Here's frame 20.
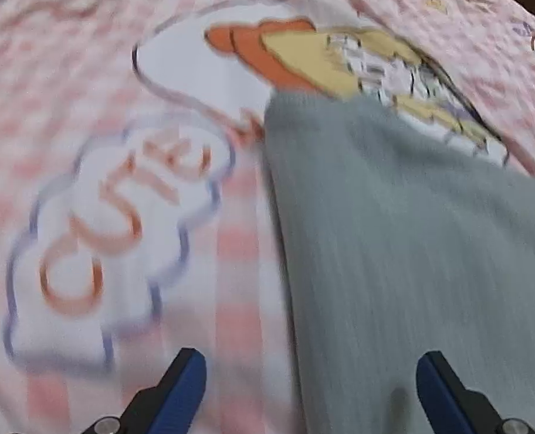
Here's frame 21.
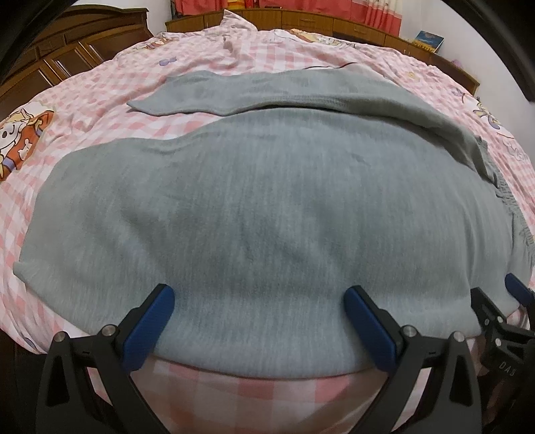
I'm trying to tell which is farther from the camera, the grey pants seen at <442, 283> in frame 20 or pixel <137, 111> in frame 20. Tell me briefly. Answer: Probably pixel <137, 111> in frame 20.
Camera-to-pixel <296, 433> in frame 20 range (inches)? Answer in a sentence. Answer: It's 4.4 inches away.
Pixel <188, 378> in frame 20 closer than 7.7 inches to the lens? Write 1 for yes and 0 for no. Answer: 1
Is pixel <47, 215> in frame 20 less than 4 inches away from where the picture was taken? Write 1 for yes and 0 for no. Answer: 0
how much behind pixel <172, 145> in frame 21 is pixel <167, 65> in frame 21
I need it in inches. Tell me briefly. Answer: Estimated 5.9 inches.
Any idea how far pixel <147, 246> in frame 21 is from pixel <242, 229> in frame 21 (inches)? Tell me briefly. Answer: 2.1 inches
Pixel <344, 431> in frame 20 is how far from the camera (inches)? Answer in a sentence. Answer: I'd estimate 4.3 inches.
